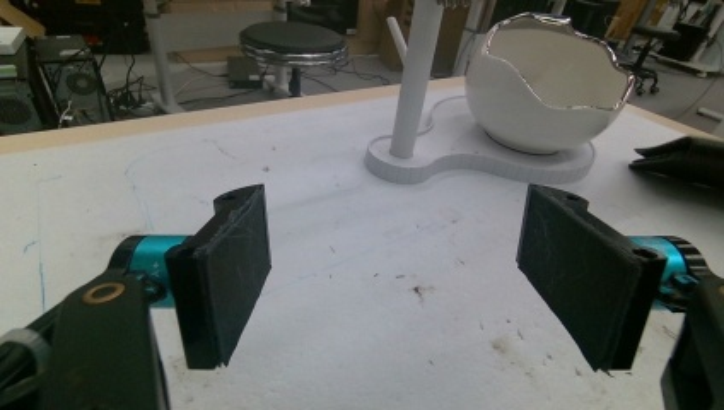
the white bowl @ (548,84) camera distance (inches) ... 14.6
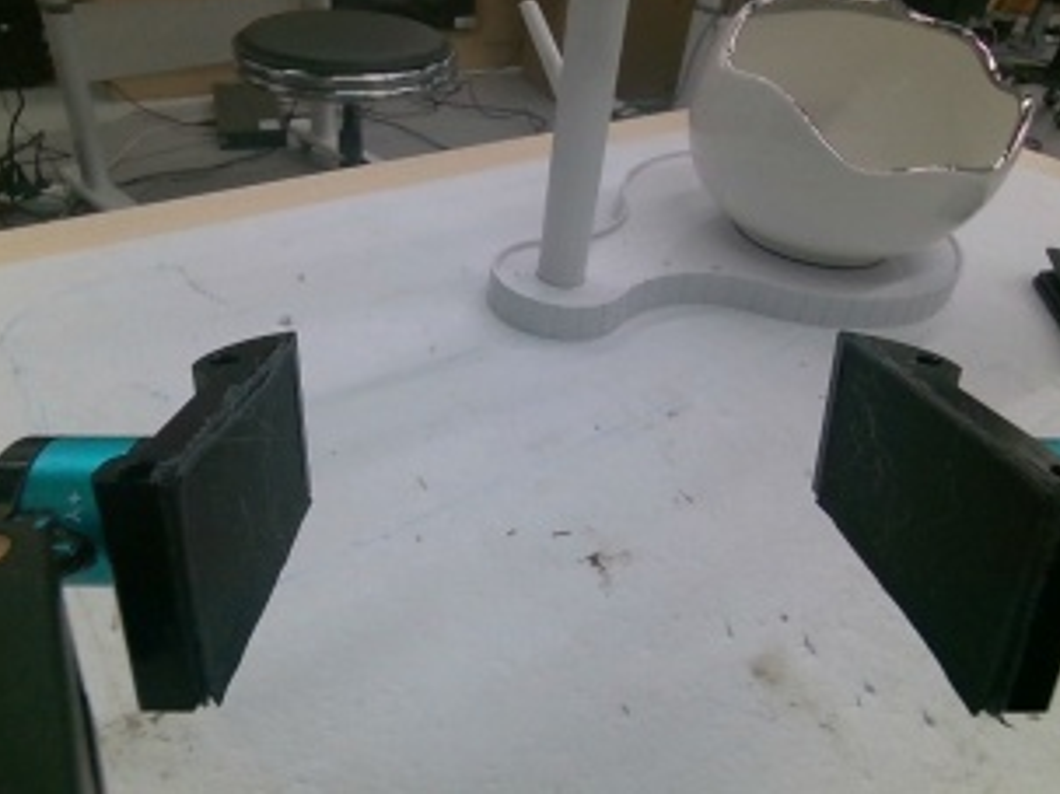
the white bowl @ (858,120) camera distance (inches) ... 14.6
